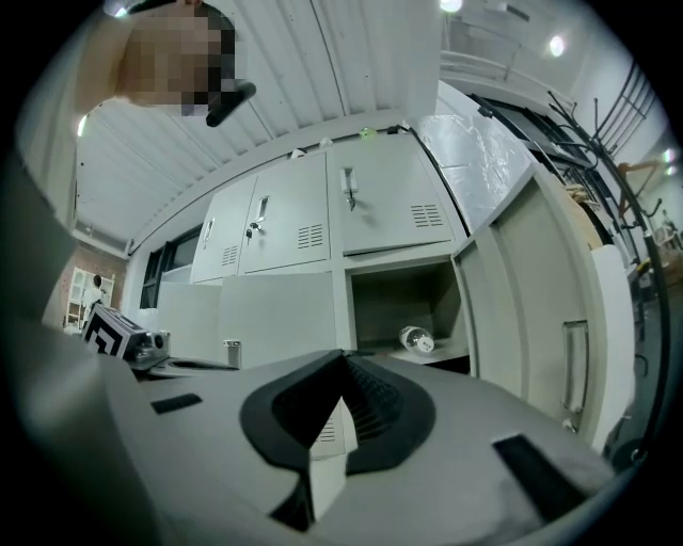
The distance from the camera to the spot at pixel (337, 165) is 426mm.
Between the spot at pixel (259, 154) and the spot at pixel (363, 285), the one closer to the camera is the spot at pixel (363, 285).
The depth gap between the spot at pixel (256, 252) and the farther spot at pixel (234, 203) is 105mm.
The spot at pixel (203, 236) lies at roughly 534mm from the camera.
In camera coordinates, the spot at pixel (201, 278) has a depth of 467mm.
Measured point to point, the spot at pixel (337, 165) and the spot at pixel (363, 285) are 516mm apart.
